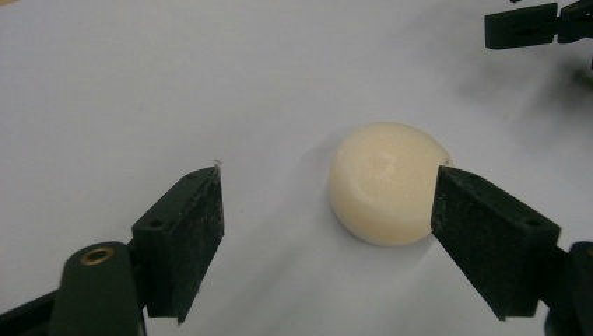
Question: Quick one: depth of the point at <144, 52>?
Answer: Roughly 25.0 centimetres

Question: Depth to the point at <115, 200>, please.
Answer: Roughly 17.6 centimetres

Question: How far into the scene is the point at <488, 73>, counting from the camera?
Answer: Roughly 25.1 centimetres

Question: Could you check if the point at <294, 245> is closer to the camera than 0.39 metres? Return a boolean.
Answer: True

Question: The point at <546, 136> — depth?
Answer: Roughly 21.6 centimetres

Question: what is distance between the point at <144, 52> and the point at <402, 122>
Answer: Roughly 21.4 centimetres

